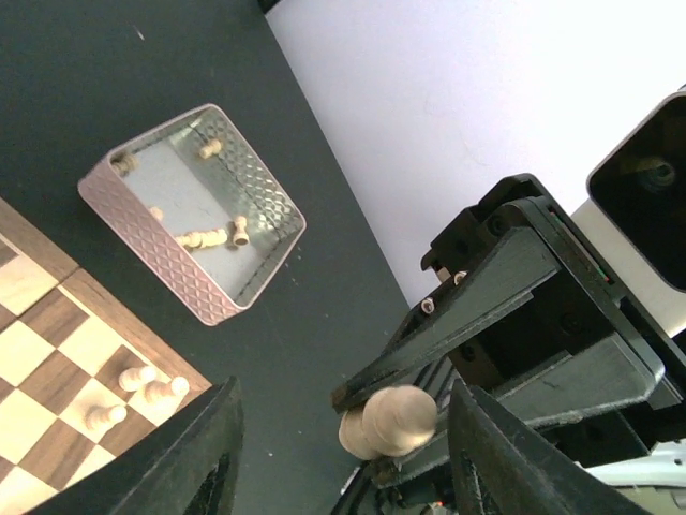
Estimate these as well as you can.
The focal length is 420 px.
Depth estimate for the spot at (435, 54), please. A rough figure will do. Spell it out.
twenty-seven inches
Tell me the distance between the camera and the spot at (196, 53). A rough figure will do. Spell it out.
twenty-one inches
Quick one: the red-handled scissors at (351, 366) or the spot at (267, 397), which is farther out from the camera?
not in view
